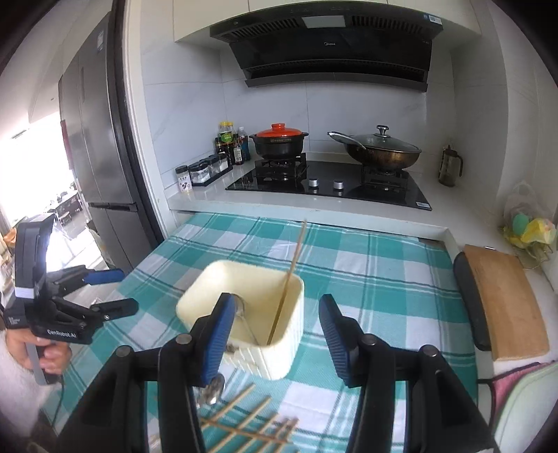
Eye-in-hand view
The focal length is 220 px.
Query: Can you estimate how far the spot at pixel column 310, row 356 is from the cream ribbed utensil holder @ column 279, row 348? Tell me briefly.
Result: ~12.4 centimeters
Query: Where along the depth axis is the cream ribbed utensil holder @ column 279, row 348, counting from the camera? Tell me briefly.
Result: Estimated at 23.1 centimeters.
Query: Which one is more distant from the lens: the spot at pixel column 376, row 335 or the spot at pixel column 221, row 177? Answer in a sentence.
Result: The farther one is the spot at pixel column 221, row 177.
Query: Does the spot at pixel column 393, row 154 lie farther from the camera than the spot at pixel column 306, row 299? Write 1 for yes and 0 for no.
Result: 1
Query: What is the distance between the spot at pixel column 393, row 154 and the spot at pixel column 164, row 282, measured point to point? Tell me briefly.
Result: Looks like 79.7 centimeters.
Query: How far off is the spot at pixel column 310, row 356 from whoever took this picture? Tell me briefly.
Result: Looks like 32.0 centimeters.
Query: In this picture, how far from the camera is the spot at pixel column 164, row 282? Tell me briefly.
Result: 49.4 centimeters or so.
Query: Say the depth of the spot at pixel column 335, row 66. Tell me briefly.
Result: 69.2 centimeters, roughly.
